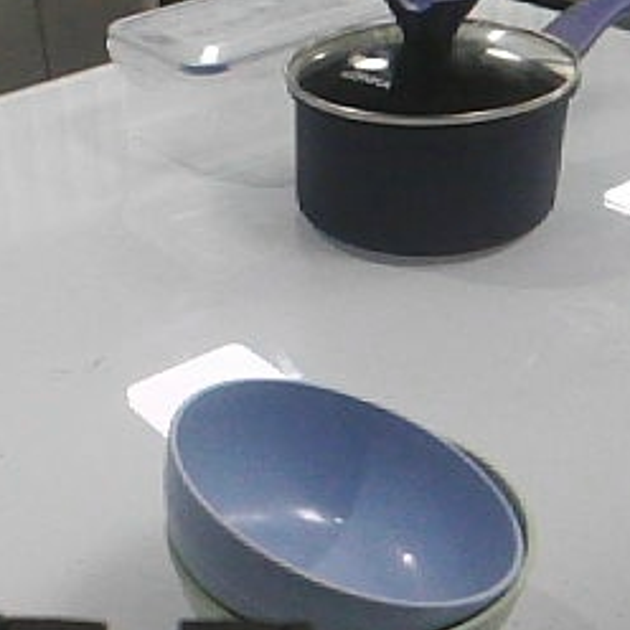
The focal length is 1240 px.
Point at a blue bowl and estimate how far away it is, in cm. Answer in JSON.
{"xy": [321, 511], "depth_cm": 51.6}
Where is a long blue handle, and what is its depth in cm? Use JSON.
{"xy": [580, 24], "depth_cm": 79.8}
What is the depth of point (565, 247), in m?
0.741
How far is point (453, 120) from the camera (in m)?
0.685
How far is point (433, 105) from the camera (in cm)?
70.4
